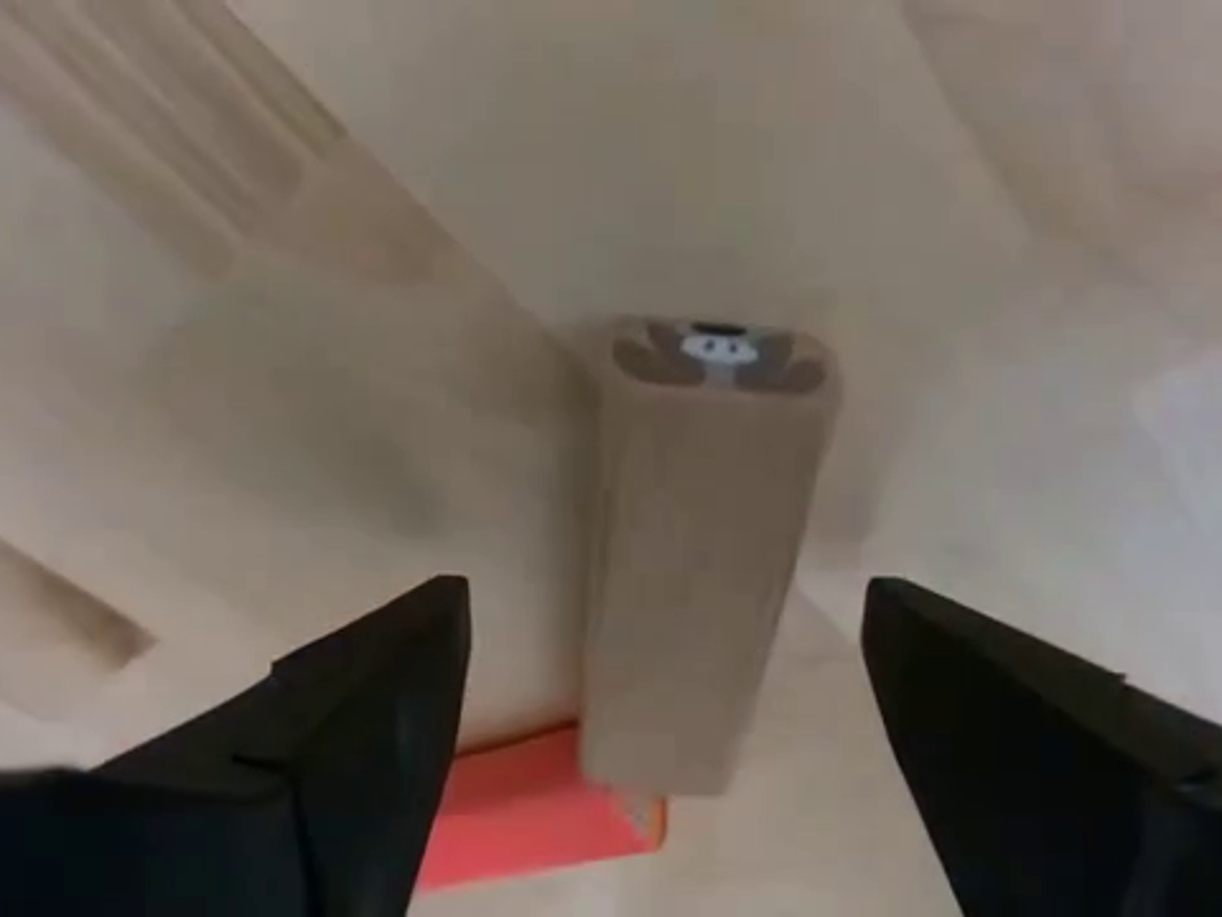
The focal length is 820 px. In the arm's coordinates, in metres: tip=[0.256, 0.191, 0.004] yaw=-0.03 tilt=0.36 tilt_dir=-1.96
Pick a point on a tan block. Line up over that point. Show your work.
Tan block: pixel (701, 551)
Going straight down, the gripper lands at: (678, 601)
Error right in the picture ~ 0.002 m
Error up in the picture ~ 0.013 m
Picture right, in the arm's axes = (cos(yaw), sin(yaw)) = (cos(-0.03), sin(-0.03)) = (1.000, -0.030)
Picture up, in the arm's axes = (-sin(yaw), cos(yaw)) = (0.030, 1.000)
Move = error right * picture right + error up * picture up = 0.002 * (1.000, -0.030) + 0.013 * (0.030, 1.000) = (0.002, 0.013) m
Target = tip + move = (0.256, 0.191) + (0.002, 0.013) = (0.258, 0.204) m
Distance to move = sqrt(0.002**2 + 0.013**2) = 0.013 m
Lined up already (within 0.02 m)? 0.013 < 0.02, so yes
